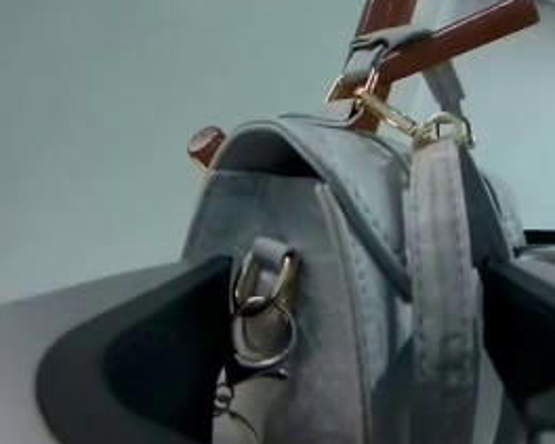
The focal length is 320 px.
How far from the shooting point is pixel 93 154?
517 millimetres

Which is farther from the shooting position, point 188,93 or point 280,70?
point 280,70

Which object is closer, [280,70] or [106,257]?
[106,257]

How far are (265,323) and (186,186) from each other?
2.188 feet

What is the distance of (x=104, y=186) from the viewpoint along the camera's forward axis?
0.565 metres

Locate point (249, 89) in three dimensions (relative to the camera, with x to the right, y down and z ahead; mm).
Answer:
(-82, -324, 759)

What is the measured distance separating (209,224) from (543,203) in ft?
9.783

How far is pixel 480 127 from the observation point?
7.333ft

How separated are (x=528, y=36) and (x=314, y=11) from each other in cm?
241.4

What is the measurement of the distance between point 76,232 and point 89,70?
0.277m

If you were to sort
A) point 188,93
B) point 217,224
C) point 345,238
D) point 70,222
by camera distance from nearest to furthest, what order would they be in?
point 345,238 → point 217,224 → point 70,222 → point 188,93

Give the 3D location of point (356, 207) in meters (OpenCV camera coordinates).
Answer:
(0.023, -0.004, 0.092)

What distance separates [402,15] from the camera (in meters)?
0.146

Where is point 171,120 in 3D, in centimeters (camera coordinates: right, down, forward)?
(-21.7, -18.9, 61.9)

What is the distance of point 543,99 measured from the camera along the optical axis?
6.246ft

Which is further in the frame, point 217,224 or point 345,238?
point 217,224

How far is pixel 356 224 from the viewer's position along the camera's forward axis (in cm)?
9.3

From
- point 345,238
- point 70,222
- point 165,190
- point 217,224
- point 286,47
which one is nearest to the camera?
point 345,238

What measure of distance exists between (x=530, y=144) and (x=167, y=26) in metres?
2.785

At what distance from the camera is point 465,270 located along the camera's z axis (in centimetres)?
7.9

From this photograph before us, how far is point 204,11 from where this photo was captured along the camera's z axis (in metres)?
0.533

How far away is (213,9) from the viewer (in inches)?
21.39

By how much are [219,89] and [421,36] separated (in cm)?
62.6
